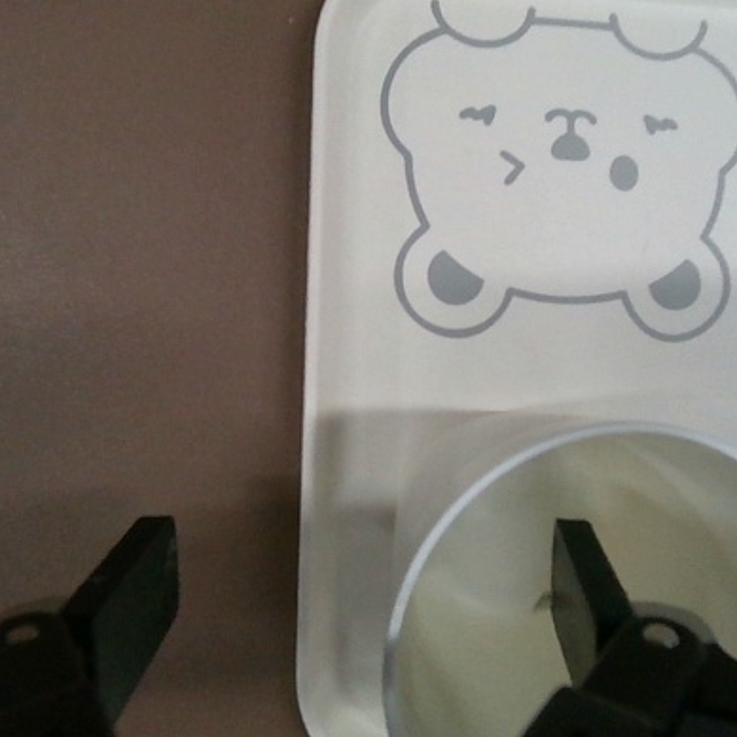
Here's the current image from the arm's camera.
- How far left/right must the TCP travel to sit in line with the tray @ [675, 197]? Answer in cm.
- right 8.5 centimeters
- Along the approach direction, how far must the gripper still advance to reach the tray @ [675, 197]? Answer in cm.
- about 4.9 centimeters
- The tray @ [675, 197] - up or down from the tool axis in the wrist image?
- up
